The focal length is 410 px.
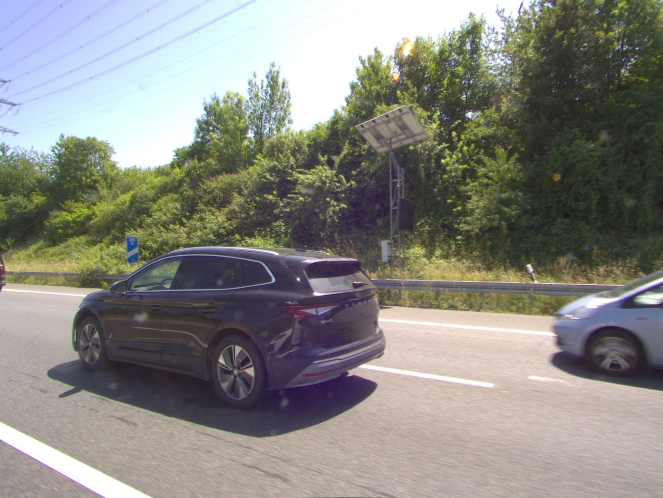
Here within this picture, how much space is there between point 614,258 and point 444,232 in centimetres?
664

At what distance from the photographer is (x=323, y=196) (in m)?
20.7

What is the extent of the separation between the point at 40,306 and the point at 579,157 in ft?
62.9

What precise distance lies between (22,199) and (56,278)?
24.8 metres

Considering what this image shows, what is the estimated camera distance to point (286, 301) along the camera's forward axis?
153 inches

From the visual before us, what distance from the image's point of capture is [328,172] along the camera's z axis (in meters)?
20.3

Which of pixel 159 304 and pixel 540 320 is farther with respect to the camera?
pixel 540 320

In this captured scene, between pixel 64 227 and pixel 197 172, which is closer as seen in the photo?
pixel 197 172

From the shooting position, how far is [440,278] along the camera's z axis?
13.1 metres

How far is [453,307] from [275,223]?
12.3 metres

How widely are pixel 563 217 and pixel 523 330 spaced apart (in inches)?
333

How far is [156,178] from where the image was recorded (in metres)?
35.2

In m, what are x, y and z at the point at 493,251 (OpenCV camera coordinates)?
(6.20, 0.09, 15.30)

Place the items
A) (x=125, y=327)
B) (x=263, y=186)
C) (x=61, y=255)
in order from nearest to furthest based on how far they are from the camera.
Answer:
(x=125, y=327), (x=263, y=186), (x=61, y=255)

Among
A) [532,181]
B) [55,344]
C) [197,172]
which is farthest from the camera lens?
[197,172]

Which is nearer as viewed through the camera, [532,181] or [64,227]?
[532,181]

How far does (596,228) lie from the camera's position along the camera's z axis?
46.6ft

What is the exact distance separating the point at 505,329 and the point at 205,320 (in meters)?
6.59

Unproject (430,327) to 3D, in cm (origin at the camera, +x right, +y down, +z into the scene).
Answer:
(217, 164, 875)

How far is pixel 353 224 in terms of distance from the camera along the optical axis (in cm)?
2031

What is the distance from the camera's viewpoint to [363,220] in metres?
20.3

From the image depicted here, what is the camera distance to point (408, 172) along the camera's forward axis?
1922 cm

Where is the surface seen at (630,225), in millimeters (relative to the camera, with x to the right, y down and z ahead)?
(10364, -781, 13789)
